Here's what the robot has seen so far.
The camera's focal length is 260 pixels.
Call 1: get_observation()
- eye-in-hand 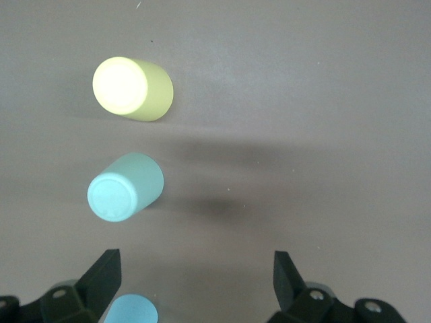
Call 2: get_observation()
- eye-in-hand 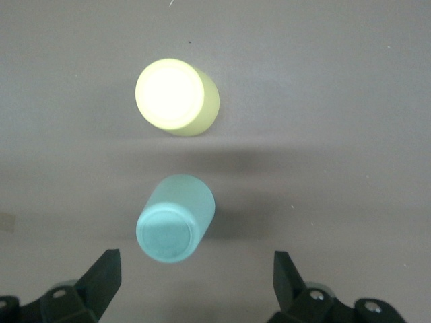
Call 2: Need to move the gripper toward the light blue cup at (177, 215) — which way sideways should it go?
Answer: left
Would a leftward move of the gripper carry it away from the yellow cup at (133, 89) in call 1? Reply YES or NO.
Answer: NO
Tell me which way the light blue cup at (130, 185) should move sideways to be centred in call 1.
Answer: right
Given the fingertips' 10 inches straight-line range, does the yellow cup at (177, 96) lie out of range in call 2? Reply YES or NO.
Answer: NO
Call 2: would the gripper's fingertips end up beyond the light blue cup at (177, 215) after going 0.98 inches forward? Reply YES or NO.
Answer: NO
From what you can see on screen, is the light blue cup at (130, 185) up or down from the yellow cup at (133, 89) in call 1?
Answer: down
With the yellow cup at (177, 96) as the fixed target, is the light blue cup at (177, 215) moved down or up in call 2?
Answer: up
